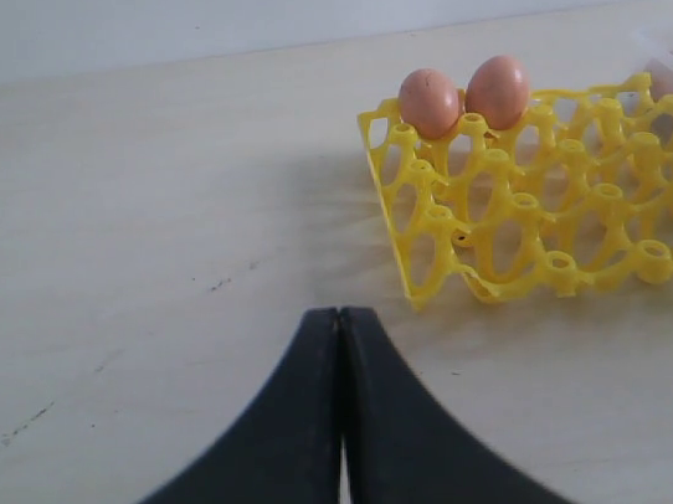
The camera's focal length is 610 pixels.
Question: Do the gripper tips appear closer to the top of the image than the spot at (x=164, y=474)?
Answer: Yes

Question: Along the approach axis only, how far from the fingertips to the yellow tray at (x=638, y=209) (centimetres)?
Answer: Approximately 23.1 centimetres

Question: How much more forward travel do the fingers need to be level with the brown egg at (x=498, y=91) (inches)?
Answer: Approximately 12.2 inches

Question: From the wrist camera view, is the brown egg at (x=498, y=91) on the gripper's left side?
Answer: No

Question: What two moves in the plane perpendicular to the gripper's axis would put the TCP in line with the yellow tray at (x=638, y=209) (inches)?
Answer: Right 7.0 inches; down 2.5 inches

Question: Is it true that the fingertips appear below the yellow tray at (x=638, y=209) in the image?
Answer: Yes

